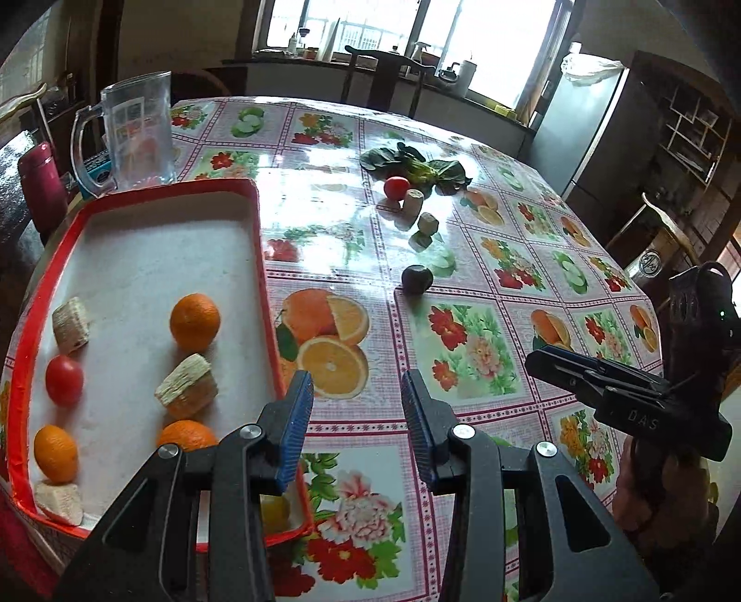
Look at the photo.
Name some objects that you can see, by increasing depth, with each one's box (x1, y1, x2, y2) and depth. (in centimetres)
orange fruit: [157, 420, 219, 452]; 11.0 cm
yellow fruit: [260, 494, 290, 535]; 11.2 cm
white root vegetable piece: [155, 354, 218, 420]; 12.8 cm
orange fruit: [170, 293, 221, 352]; 15.1 cm
orange fruit: [296, 336, 369, 399]; 18.6 cm
orange fruit: [281, 288, 337, 345]; 20.9 cm
yellow fruit: [327, 295, 369, 345]; 21.4 cm
dark round fruit: [402, 264, 433, 295]; 23.6 cm
red tomato: [383, 176, 411, 201]; 32.2 cm
green leafy vegetable: [360, 142, 472, 194]; 37.5 cm
yellow fruit: [477, 206, 504, 226]; 38.9 cm
wooden chair: [340, 45, 435, 119]; 109.0 cm

